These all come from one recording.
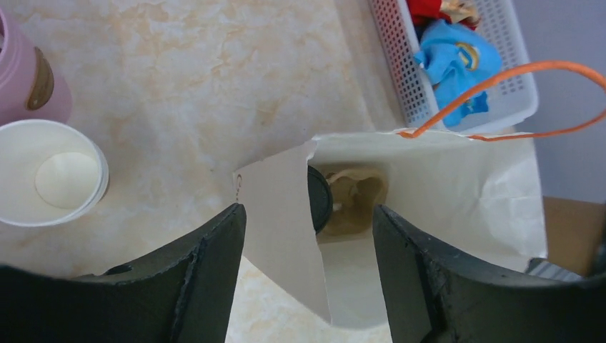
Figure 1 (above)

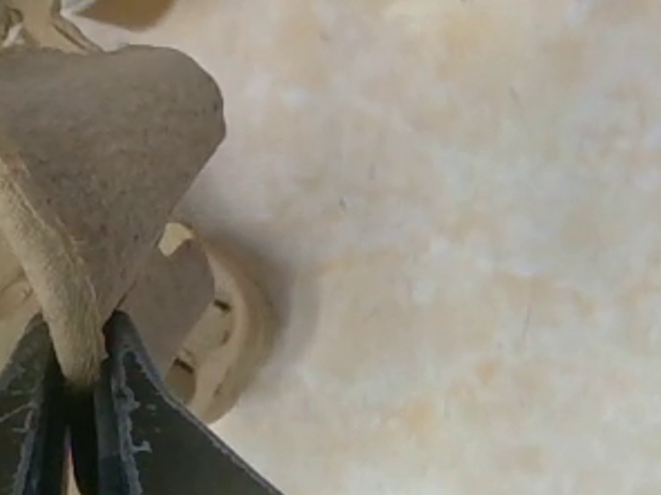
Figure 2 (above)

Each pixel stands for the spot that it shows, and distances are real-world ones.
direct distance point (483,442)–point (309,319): 12.3cm
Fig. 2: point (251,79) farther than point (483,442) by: 9.9cm
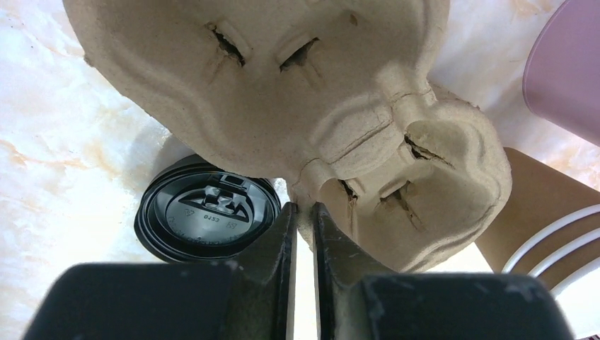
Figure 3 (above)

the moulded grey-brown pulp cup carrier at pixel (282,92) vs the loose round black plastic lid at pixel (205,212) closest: the moulded grey-brown pulp cup carrier
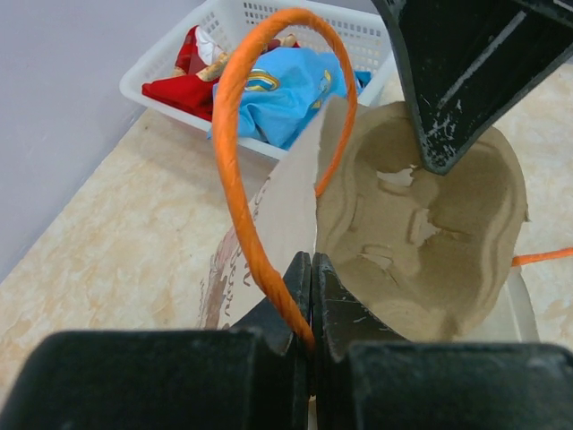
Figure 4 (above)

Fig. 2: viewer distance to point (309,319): 60.4cm
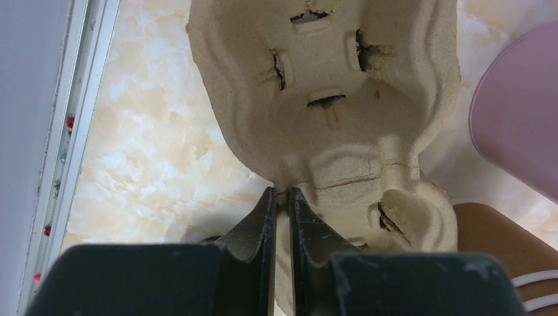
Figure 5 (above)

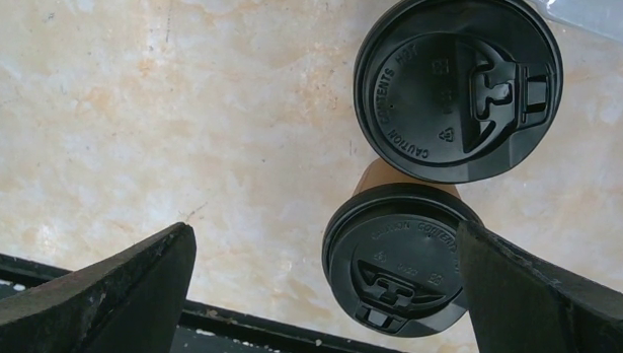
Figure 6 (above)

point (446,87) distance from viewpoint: 17.9cm
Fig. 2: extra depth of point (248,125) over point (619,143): 10.9cm
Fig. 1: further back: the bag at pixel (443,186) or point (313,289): the bag at pixel (443,186)
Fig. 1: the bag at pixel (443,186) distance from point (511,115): 34.4cm
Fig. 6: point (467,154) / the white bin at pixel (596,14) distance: 7.2cm
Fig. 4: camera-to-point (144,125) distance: 67.2cm
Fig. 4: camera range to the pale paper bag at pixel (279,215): 16.9cm
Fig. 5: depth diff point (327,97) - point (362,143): 2.4cm
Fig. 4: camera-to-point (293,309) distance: 8.8cm
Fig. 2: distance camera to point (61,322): 11.0cm
